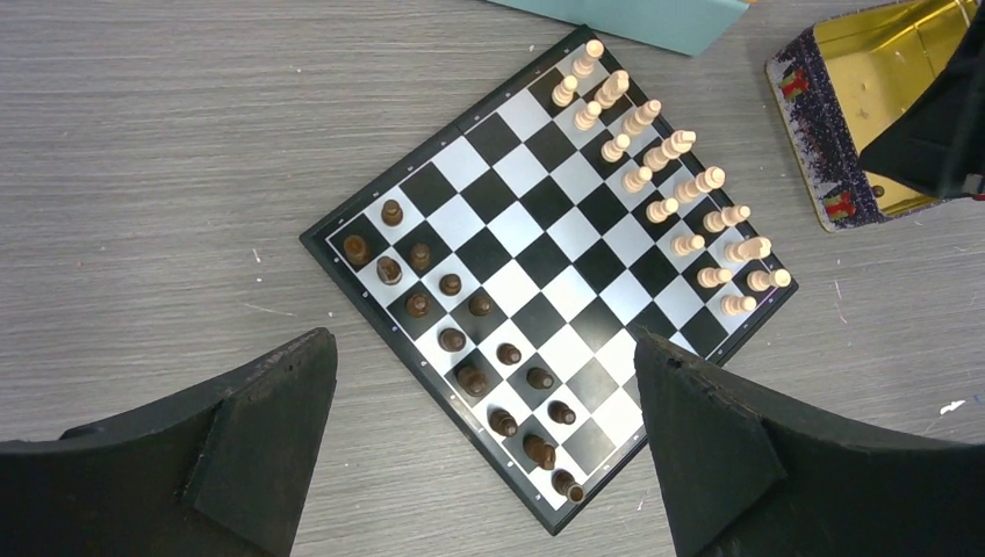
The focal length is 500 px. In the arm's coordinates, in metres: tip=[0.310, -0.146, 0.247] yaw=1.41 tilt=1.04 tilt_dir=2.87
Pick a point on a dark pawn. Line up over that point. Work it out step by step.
Dark pawn: pixel (504, 426)
Where the gripper would land: (433, 354)
Gap right in the image ≈ 0.043 m
Gap up in the image ≈ -0.047 m
Image right, in the arm's axes = (cos(yaw), sin(yaw)) = (cos(1.41), sin(1.41)) = (0.160, 0.987)
Image up, in the arm's axes = (-sin(yaw), cos(yaw)) = (-0.987, 0.160)
Move = gap right * image right + gap up * image up = 0.043 * (0.160, 0.987) + (-0.047) * (-0.987, 0.160) = (0.053, 0.035) m
Goal = tip + move = (0.310, -0.146) + (0.053, 0.035) = (0.363, -0.111) m
Distance to move = sqrt(0.053^2 + 0.035^2) = 0.064 m
Lined up to begin with (within 0.02 m)? 0.064 >= 0.02, so no
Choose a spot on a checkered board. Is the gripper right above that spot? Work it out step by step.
Checkered board: pixel (524, 215)
Where the gripper would land: (433, 354)
Gap right in the image ≈ 0.066 m
Gap up in the image ≈ 0.103 m
Image right, in the arm's axes = (cos(yaw), sin(yaw)) = (cos(1.41), sin(1.41)) = (0.160, 0.987)
Image up, in the arm's axes = (-sin(yaw), cos(yaw)) = (-0.987, 0.160)
Move = gap right * image right + gap up * image up = 0.066 * (0.160, 0.987) + 0.103 * (-0.987, 0.160) = (-0.091, 0.082) m
Goal = tip + move = (0.310, -0.146) + (-0.091, 0.082) = (0.219, -0.064) m
Distance to move = sqrt((-0.091)^2 + 0.082^2) = 0.122 m
Lined up (within 0.02 m)? 0.122 >= 0.02, so no
